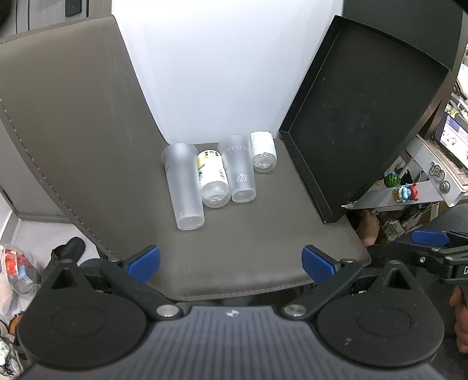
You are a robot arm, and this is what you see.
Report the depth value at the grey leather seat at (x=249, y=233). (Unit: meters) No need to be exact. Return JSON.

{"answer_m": 0.42}

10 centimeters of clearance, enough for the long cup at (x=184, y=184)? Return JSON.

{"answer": true}

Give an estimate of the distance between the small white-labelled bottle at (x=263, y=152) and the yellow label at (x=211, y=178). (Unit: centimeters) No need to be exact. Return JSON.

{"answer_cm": 14}

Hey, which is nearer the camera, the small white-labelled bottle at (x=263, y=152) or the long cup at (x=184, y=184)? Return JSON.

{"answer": "long cup"}

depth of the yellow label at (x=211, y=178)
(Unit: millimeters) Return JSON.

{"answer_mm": 425}

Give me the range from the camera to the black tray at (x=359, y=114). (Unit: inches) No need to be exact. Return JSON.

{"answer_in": 13}

